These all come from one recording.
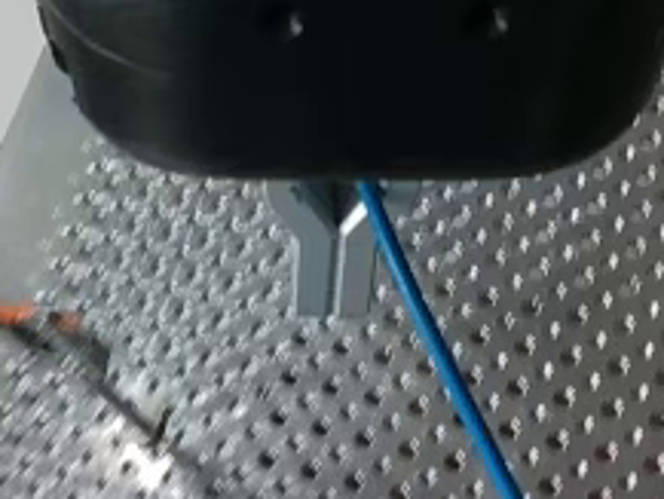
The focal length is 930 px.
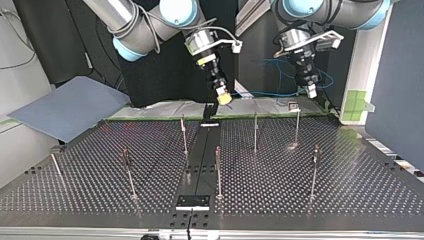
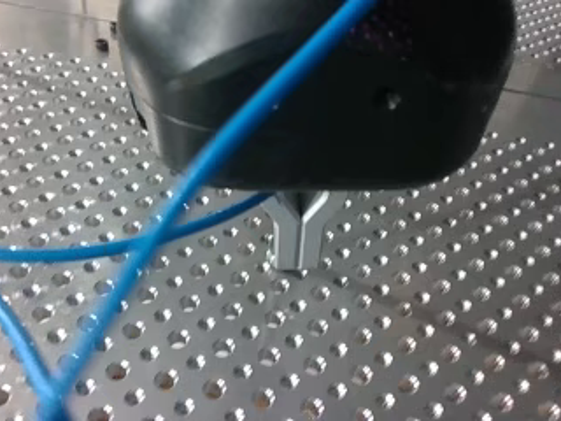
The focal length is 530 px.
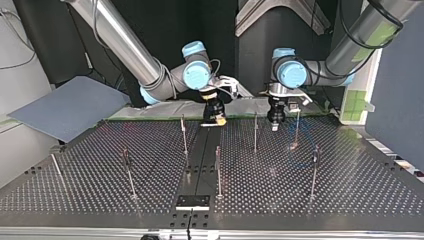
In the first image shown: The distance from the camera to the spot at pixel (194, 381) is 0.436m.
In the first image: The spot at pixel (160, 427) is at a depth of 0.428m.
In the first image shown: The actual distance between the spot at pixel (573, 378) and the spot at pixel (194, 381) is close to 0.172m.
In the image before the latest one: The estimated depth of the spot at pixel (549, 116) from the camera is 0.411m.
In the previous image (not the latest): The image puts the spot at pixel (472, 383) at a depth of 0.234m.
